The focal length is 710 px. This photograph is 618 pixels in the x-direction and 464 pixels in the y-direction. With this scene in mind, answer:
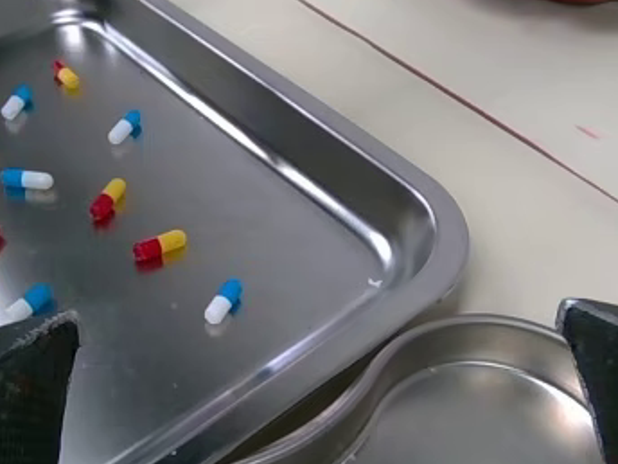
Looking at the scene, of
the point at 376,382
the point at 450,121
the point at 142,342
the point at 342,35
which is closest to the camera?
the point at 376,382

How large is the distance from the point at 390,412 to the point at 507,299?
0.239 ft

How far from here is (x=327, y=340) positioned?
233mm

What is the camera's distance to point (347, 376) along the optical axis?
23.0 cm

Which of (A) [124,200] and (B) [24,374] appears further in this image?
(A) [124,200]

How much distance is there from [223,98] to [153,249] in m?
0.104

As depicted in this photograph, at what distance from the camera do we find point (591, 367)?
0.096 meters

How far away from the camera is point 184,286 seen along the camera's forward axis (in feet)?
0.889

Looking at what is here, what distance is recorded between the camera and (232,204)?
30.6 cm

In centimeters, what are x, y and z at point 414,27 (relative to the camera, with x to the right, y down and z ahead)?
(6.0, -11.8, 42.2)

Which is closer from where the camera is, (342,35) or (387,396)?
(387,396)

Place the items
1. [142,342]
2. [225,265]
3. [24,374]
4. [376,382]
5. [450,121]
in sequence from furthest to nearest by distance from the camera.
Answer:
1. [450,121]
2. [225,265]
3. [142,342]
4. [376,382]
5. [24,374]

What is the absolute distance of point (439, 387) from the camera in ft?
0.781

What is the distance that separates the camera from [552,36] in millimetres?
424

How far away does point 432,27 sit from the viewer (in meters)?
0.423

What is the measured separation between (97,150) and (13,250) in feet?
0.235

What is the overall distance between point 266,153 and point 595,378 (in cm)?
25.0

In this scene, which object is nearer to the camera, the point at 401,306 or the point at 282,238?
the point at 401,306

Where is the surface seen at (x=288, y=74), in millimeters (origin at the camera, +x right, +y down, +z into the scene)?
(-12, -83, 378)

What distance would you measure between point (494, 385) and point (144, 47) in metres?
0.260

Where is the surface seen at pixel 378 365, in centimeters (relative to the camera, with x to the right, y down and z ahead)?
(2.2, 4.3, 22.5)

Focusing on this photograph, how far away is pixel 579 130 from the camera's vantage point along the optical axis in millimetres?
359

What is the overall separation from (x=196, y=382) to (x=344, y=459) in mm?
58
